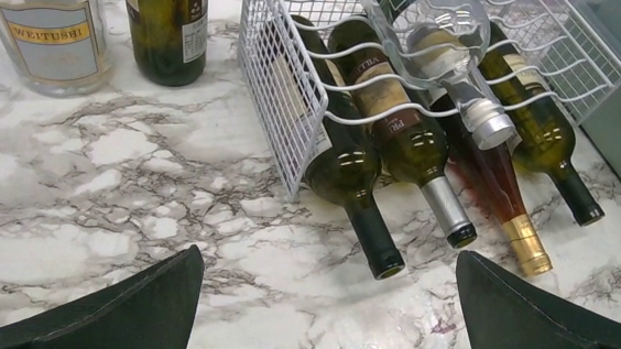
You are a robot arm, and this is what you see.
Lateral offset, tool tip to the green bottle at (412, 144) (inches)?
2.8 right

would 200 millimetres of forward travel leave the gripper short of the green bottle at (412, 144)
Yes.

